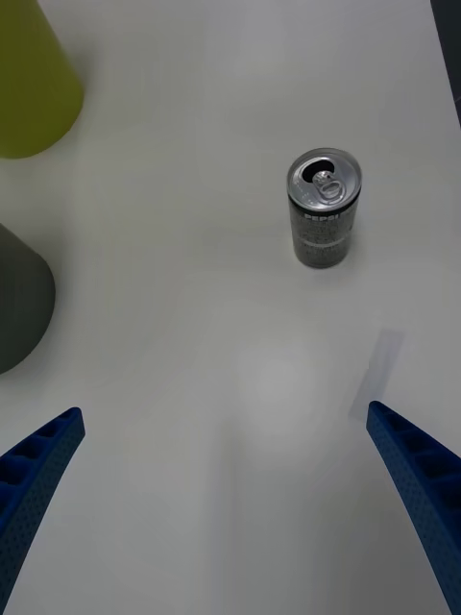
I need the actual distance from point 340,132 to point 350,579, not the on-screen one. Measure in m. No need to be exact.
0.41
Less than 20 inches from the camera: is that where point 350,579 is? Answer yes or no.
Yes
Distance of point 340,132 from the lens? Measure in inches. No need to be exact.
16
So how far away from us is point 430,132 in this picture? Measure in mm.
373
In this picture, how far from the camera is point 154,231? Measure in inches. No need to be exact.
16
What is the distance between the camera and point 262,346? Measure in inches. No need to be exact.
14
